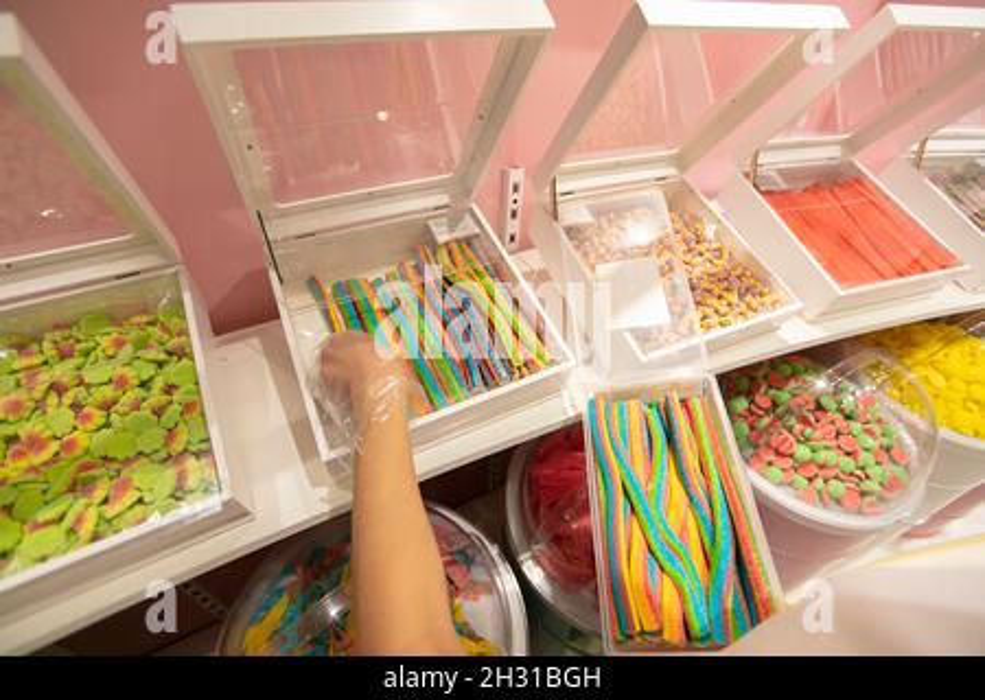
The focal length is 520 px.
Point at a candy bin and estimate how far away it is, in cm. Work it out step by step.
Pixel: (325, 596)
Edge pixels: (230, 611), (517, 585)
Apparent size = √((517 - 230)² + (611 - 585)²) = 288 px
Actual size ≈ 29.0 cm
Depth = focal length · actual size / apparent size = 520 · 29.0 / 288 = 52.4 cm
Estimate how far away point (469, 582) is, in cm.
53.9
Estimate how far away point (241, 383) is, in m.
0.530
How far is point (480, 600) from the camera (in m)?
0.529
